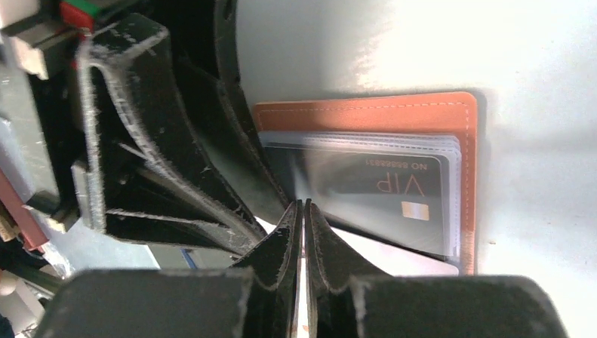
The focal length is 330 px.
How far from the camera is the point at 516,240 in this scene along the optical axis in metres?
0.127

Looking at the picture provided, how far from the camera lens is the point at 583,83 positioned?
0.096 m

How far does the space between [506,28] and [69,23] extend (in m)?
0.125

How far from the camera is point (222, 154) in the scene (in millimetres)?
156

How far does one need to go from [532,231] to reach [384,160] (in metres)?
0.063

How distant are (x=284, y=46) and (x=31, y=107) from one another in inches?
3.73

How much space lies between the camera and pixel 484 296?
0.102ft

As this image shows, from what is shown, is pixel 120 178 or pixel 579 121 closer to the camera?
pixel 579 121

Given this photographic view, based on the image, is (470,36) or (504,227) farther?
(504,227)

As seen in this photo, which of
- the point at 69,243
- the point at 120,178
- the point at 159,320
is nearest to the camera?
the point at 159,320

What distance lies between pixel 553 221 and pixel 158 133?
141mm

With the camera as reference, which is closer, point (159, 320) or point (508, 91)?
point (159, 320)

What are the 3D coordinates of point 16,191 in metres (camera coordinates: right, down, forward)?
(-0.421, 0.033, 0.492)

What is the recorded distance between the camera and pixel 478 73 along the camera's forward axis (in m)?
0.109

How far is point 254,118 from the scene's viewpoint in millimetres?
171

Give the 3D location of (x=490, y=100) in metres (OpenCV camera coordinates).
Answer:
(0.067, -0.024, 0.111)

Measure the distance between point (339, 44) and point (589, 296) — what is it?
13.9cm

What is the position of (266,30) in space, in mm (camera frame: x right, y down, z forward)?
(-15, -62, 147)

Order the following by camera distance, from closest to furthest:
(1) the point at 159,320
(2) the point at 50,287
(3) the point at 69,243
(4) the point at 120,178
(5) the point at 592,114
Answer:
(1) the point at 159,320, (5) the point at 592,114, (4) the point at 120,178, (3) the point at 69,243, (2) the point at 50,287

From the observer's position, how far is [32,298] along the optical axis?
75.7cm

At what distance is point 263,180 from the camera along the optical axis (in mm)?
161

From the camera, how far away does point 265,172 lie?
6.20 inches

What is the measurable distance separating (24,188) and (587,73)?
1.991ft
